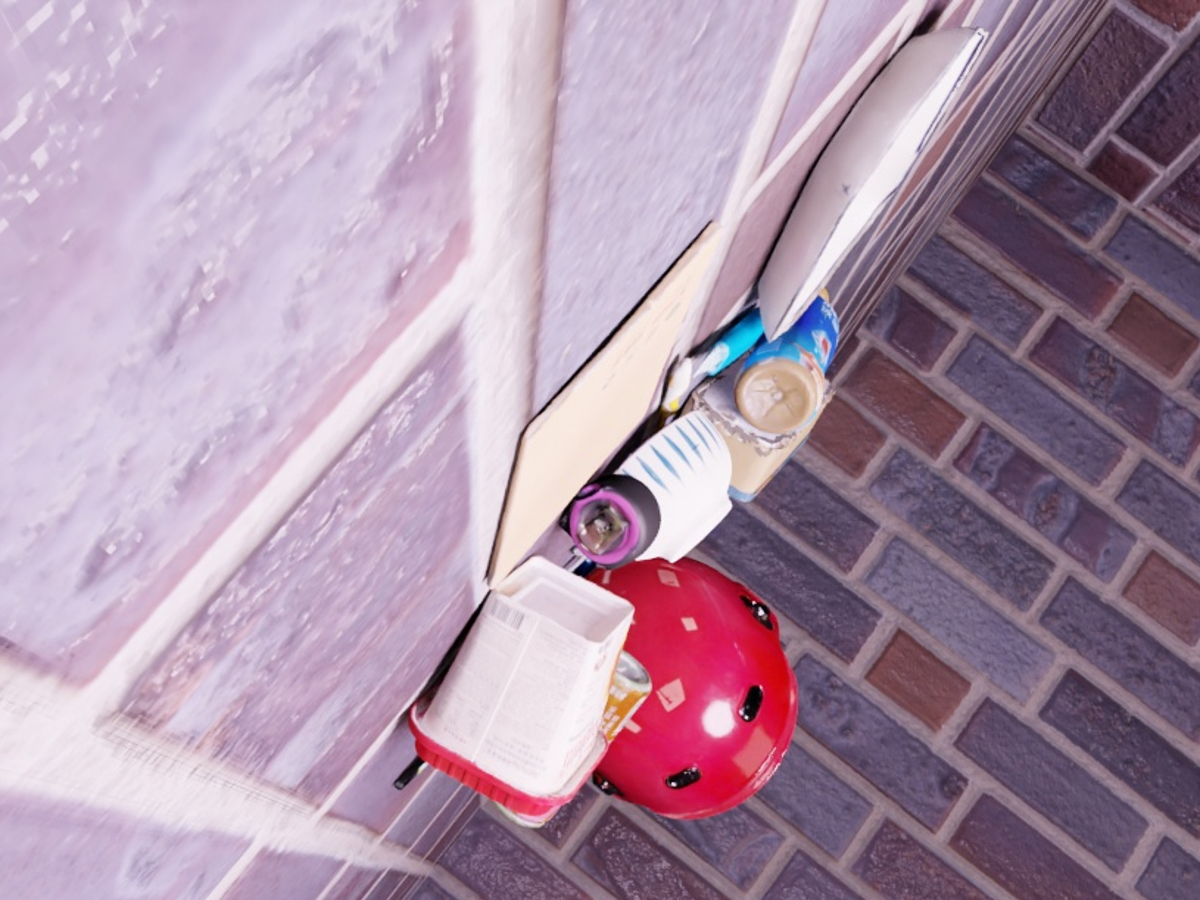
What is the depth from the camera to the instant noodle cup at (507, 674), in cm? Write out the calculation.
Edges: (604, 589), (471, 787)
True size parallel to the image plane ≈ 15.0 cm
Size in pixels = √((604 − 471)² + (787 − 589)²) = 239 px
Focal length ≈ 1350 px
Distance = focal length × true size / size in pixels = 1350 × 15.0 / 239 = 84.7 cm
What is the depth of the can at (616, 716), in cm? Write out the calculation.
Edges: (647, 670), (506, 821)
True size parallel to the image plane ≈ 15.8 cm
Size in pixels = √((647 − 506)² + (821 − 670)²) = 207 px
Distance = focal length × true size / size in pixels = 1350 × 15.8 / 207 = 103.0 cm
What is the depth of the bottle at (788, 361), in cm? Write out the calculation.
Edges: (735, 405), (838, 318)
True size parallel to the image plane ≈ 10.8 cm
Size in pixels = √((838 − 735)² + (405 − 318)²) = 135 px
Distance = focal length × true size / size in pixels = 1350 × 10.8 / 135 = 108.0 cm
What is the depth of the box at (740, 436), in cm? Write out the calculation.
Edges: (827, 391), (733, 500)
True size parallel to the image plane ≈ 11.7 cm
Size in pixels = √((827 − 733)² + (500 − 391)²) = 144 px
Distance = focal length × true size / size in pixels = 1350 × 11.7 / 144 = 109.7 cm
